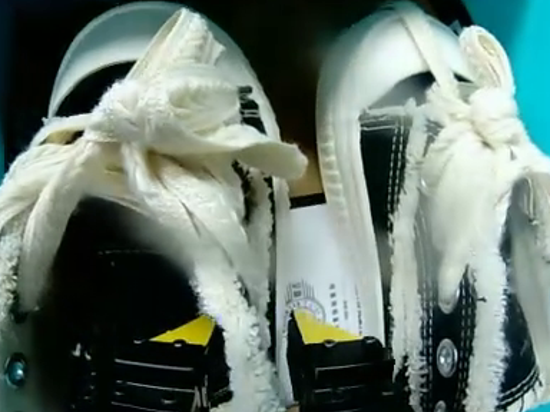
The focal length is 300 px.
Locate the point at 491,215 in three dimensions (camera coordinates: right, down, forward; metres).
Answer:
(0.061, 0.003, 0.069)

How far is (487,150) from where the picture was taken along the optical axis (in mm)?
73

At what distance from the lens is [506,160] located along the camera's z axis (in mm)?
70

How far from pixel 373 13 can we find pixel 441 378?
0.143 meters

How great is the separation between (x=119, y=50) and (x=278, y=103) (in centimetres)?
8.7

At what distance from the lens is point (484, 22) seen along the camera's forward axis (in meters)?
0.124

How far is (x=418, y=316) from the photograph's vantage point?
0.274 ft

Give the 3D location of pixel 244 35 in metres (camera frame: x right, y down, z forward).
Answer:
(-0.016, -0.095, 0.148)

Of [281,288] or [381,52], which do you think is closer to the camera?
[381,52]

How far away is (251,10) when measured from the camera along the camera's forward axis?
5.84 inches

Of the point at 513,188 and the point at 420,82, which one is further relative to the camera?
the point at 420,82

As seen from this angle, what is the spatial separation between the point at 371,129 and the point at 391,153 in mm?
13

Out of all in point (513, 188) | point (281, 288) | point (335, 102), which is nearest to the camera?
point (513, 188)

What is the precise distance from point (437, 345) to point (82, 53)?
151 millimetres

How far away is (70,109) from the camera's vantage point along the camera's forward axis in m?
0.082

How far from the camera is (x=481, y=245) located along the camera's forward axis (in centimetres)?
6.7

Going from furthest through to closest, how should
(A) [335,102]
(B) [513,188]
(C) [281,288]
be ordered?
(C) [281,288] → (A) [335,102] → (B) [513,188]

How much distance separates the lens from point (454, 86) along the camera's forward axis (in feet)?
0.299

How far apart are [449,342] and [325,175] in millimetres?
93

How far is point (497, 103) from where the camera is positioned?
77mm

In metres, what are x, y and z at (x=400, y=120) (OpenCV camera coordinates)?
(0.045, -0.030, 0.098)

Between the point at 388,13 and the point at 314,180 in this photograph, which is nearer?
the point at 388,13

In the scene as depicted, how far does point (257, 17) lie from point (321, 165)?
9.3 cm
